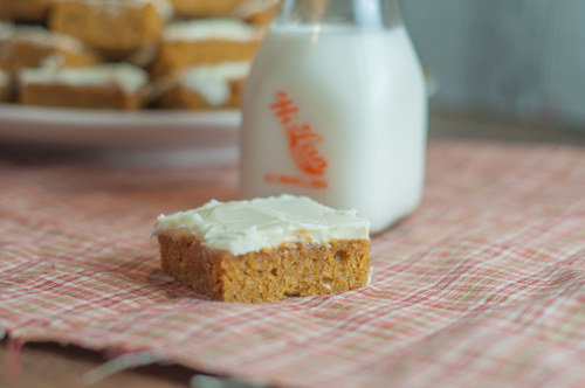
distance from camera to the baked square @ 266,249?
about 0.32 meters
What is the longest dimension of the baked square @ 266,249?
about 0.06 meters
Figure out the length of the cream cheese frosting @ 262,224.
about 0.06 meters
